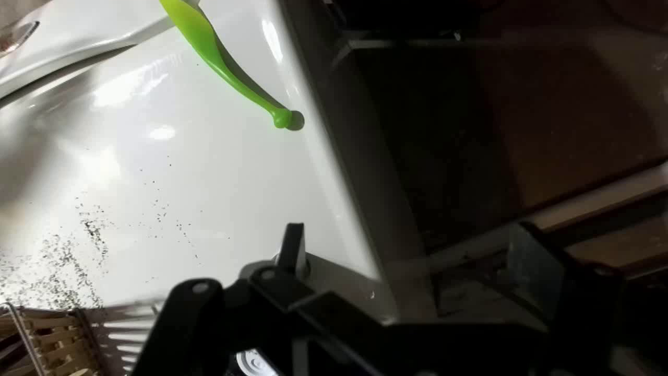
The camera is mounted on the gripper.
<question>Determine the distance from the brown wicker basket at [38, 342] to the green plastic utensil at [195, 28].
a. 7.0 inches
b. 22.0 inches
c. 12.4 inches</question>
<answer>c.</answer>
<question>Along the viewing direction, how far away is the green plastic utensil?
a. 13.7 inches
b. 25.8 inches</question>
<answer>a.</answer>
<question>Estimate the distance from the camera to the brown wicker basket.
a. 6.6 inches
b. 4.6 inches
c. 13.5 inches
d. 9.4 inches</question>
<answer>c.</answer>
